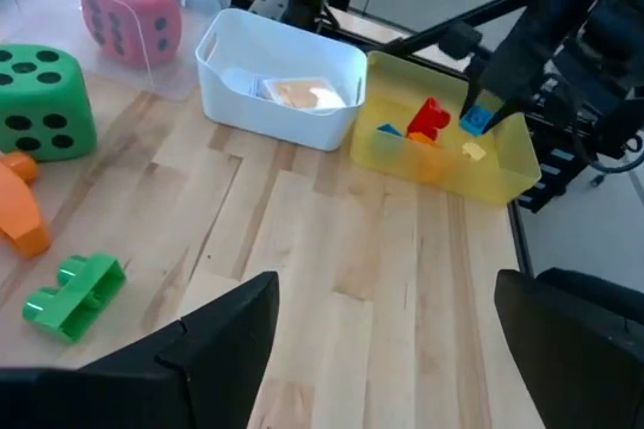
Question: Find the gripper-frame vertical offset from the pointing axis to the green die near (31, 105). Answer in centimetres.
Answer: Go 3.4 cm up.

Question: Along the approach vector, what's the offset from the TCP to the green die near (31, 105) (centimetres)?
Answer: Roughly 24.2 cm.

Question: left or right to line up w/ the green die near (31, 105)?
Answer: Going by the photo, left.

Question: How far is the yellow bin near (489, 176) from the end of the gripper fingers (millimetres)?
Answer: 434 mm.

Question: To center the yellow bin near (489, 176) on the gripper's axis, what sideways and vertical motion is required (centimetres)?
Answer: You'd move 16.3 cm right and 6.6 cm down.

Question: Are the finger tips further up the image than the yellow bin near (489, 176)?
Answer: No.

